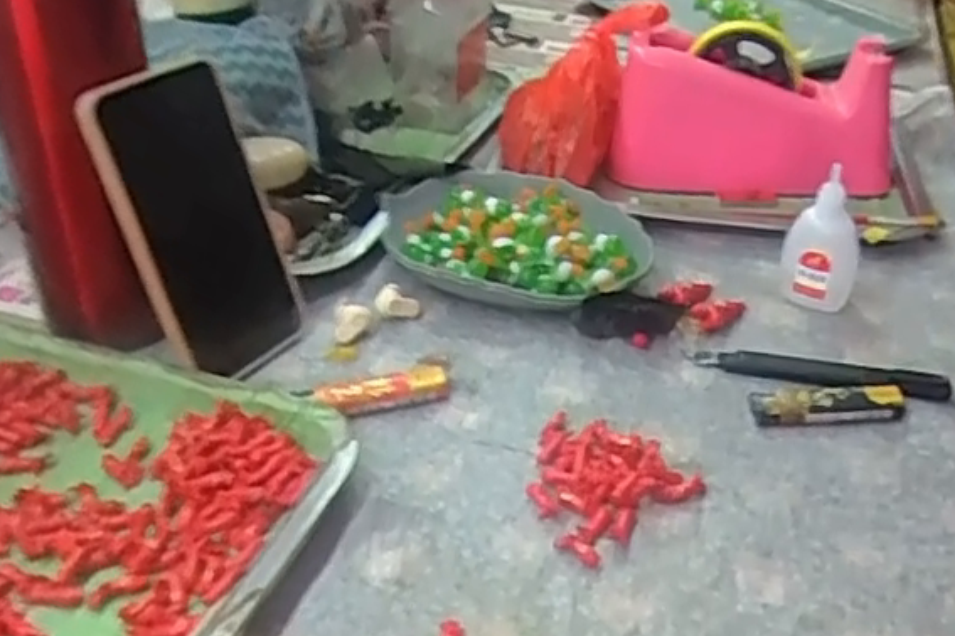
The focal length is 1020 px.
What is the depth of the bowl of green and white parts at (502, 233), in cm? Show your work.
Edges: (387, 222), (653, 262)
Real size ≈ 17.0 cm
Size in the image = √((653 - 387)² + (262 - 222)²) = 269 px
Depth = focal length × real size / size in the image = 1020 × 17.0 / 269 = 64.5 cm
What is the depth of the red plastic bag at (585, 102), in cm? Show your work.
Edges: (635, 1), (557, 178)
Real size ≈ 13.7 cm
Size in the image = √((635 - 557)² + (178 - 1)²) = 193 px
Depth = focal length × real size / size in the image = 1020 × 13.7 / 193 = 72.4 cm
